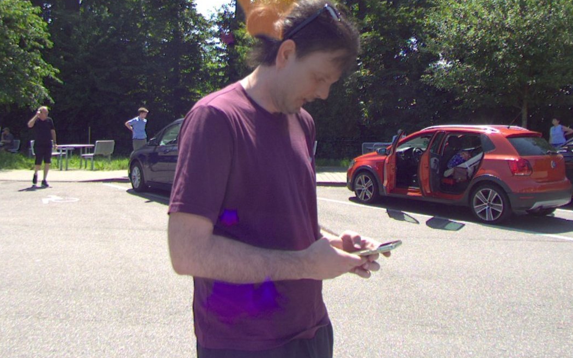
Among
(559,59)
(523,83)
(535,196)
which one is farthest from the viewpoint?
(523,83)

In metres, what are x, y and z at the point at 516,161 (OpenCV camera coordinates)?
(3.36, -0.28, 8.51)

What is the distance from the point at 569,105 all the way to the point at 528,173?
15.6 m

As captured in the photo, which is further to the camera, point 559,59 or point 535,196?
point 559,59

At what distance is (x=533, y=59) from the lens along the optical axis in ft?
56.1

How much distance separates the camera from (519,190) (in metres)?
8.46

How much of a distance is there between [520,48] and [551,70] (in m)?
1.37

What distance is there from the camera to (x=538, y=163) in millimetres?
8519

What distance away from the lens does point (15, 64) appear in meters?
16.7

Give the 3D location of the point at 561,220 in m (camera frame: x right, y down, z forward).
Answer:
(4.25, 0.57, 9.15)

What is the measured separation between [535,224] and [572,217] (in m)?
1.15

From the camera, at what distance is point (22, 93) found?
681 inches

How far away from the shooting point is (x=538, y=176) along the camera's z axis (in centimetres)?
854

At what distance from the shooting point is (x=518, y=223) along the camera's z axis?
8712 millimetres

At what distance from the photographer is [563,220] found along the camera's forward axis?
905cm

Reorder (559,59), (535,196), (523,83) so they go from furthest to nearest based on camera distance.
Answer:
(523,83), (559,59), (535,196)

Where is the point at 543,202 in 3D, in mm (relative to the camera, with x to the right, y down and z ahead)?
(3737, 298, 8553)

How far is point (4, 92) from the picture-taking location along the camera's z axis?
53.1 feet

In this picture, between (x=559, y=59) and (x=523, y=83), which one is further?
(x=523, y=83)

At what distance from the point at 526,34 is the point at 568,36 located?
3.75 ft

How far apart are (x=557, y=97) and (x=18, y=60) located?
18.1 metres

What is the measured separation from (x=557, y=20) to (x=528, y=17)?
1822 millimetres
